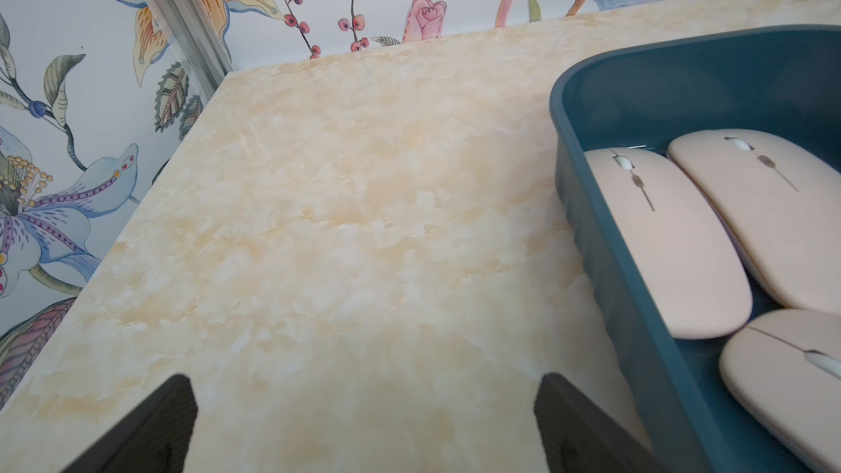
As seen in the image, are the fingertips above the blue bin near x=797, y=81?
no
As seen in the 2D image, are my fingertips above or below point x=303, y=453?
above
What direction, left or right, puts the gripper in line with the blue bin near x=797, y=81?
right
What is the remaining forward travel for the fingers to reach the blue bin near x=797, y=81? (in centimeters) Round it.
14
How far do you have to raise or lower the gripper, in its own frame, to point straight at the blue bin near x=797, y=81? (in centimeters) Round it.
up 5
